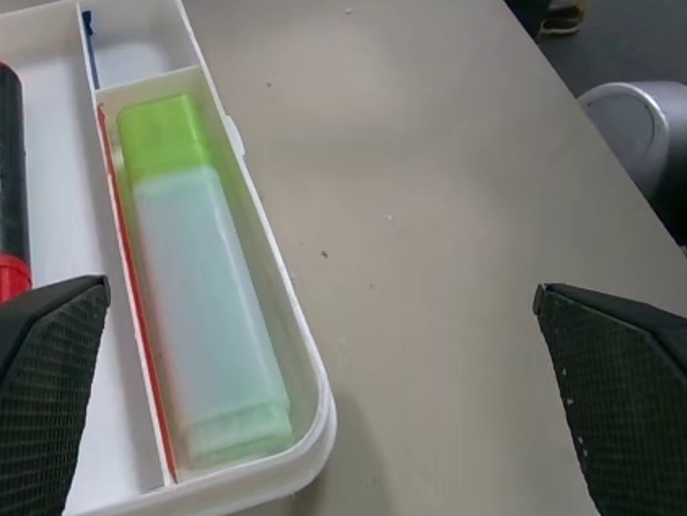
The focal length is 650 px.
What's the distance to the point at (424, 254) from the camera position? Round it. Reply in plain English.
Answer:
18cm, roughly.
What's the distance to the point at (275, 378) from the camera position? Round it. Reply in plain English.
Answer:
15cm, roughly.
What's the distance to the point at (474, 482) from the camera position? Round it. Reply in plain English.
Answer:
14cm, roughly.
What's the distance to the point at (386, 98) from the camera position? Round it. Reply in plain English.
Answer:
22cm, roughly.
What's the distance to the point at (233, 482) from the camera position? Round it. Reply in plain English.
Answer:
13cm, roughly.
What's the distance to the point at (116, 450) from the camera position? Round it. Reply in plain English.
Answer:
14cm, roughly.
